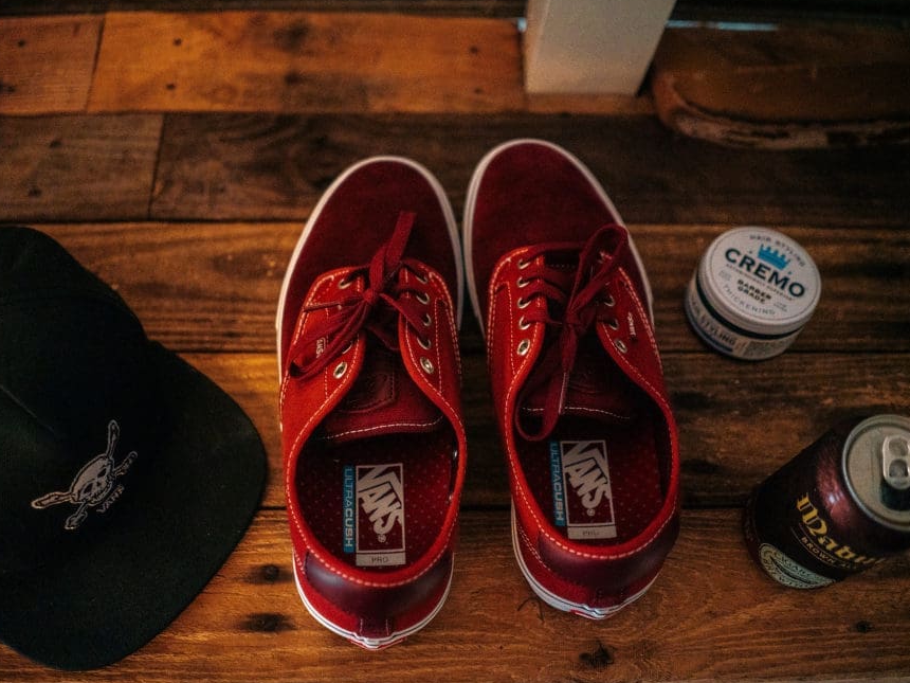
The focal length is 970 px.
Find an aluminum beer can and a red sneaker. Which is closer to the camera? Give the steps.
Aluminum beer can: at (849, 501), depth ≈ 48.1 cm
Red sneaker: at (371, 400), depth ≈ 54.9 cm
Depths: 48.1 < 54.9
Answer: aluminum beer can
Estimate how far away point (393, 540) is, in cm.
54.8
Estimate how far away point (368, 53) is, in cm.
72.3
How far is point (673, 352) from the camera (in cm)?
63.6
